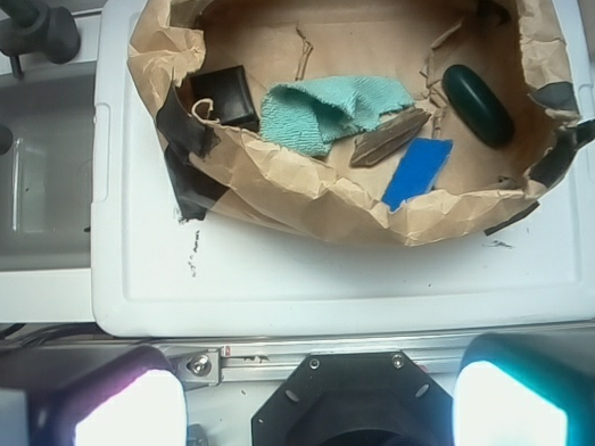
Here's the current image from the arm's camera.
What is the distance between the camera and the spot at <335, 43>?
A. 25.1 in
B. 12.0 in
B. 12.0 in
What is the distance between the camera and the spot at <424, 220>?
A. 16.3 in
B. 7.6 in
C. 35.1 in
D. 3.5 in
B. 7.6 in
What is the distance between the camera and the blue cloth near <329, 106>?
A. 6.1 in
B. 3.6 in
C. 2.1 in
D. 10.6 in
D. 10.6 in
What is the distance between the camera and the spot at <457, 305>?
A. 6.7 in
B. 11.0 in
B. 11.0 in
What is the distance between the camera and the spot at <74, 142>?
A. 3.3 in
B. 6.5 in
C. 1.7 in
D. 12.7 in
D. 12.7 in
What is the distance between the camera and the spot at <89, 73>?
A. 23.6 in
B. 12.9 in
B. 12.9 in
